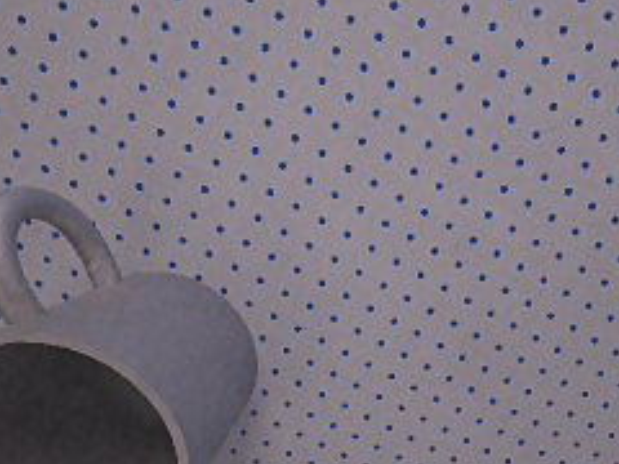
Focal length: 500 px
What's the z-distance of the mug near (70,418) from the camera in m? 0.205
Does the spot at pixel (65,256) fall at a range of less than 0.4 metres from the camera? Yes.
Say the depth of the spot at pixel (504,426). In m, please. 0.197
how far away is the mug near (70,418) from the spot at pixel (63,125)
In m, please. 0.112
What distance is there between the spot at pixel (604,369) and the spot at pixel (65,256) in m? 0.227
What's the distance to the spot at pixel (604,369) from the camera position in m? 0.187
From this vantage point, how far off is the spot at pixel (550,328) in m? 0.190
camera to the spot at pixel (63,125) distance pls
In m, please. 0.213
